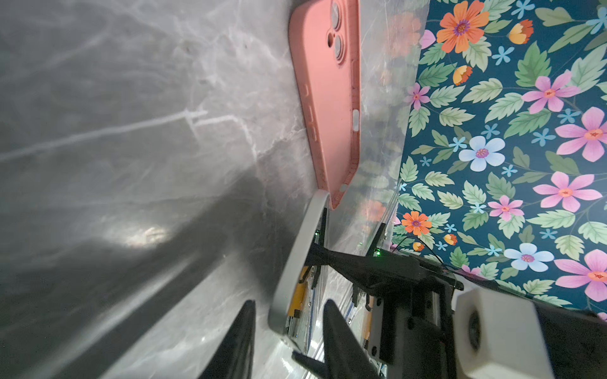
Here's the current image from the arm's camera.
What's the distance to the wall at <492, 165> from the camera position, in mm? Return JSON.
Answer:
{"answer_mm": 535}
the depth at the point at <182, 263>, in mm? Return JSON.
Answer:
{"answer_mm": 90}
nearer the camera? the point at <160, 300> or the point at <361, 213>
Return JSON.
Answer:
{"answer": "point at <160, 300>"}
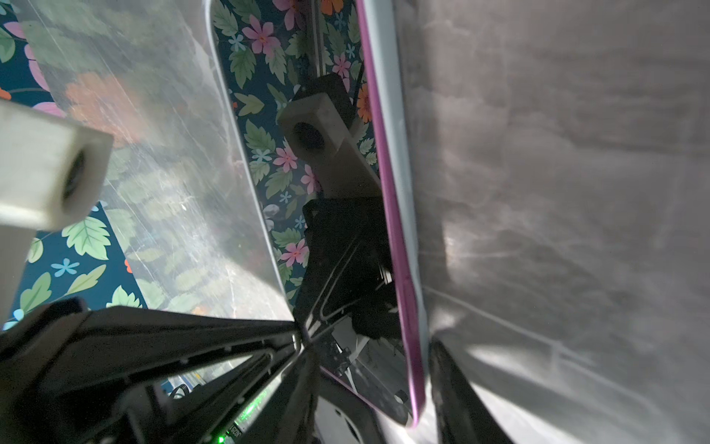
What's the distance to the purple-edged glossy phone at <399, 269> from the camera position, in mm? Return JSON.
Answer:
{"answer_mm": 80}
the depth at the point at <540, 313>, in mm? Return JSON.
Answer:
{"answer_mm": 69}
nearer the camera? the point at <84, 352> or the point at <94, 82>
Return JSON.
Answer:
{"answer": "point at <84, 352>"}
